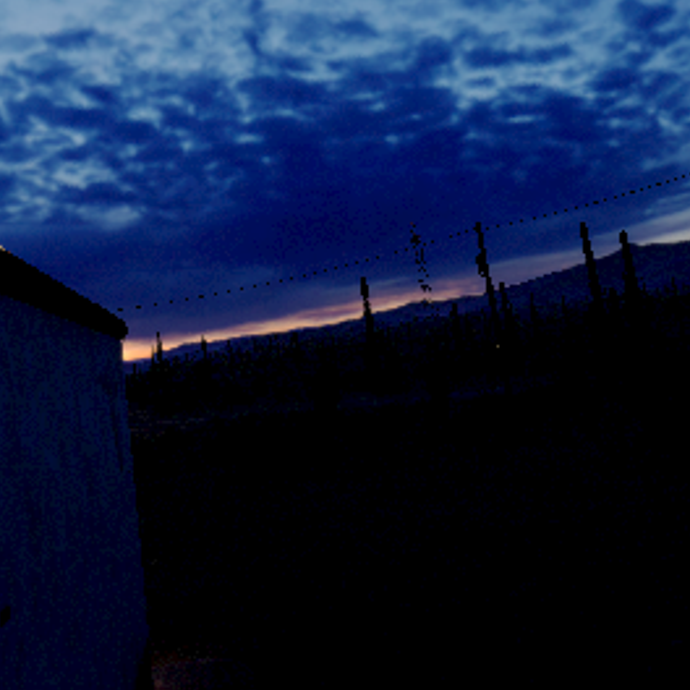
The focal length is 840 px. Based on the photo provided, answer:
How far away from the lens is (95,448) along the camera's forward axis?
360 inches

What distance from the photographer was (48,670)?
20.5 ft

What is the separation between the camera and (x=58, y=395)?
740cm

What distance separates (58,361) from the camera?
7517 mm

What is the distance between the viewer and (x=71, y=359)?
8.19 meters

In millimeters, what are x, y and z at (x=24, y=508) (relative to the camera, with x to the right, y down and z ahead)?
(-2126, 1006, 5908)

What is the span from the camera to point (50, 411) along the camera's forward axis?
7.01 meters

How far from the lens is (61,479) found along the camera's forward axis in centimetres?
722

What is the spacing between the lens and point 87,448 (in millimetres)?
8657

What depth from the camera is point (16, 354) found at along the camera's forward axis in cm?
600
